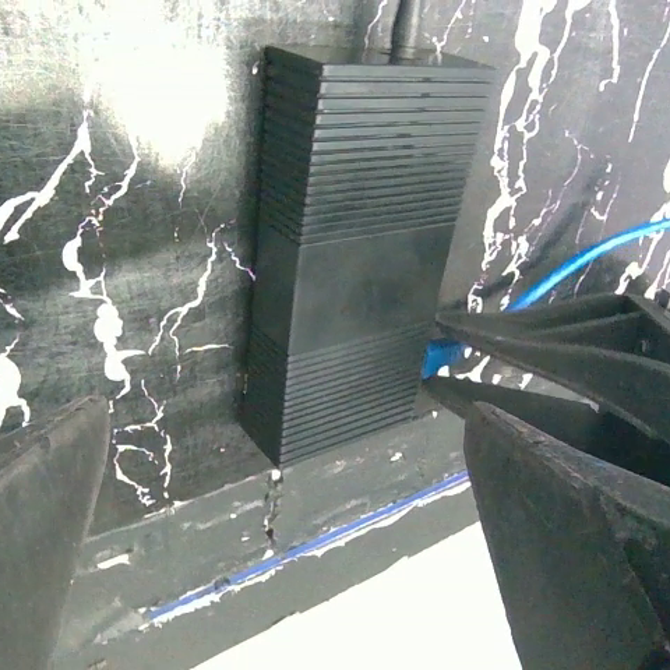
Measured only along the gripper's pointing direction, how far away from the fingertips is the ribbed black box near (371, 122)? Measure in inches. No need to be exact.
Still 3 inches.

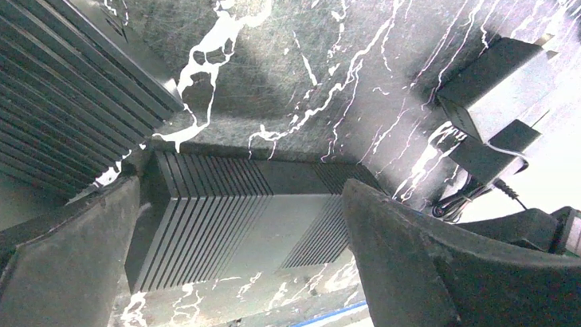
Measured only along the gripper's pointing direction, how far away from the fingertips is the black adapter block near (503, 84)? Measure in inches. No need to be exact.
Still 2 inches.

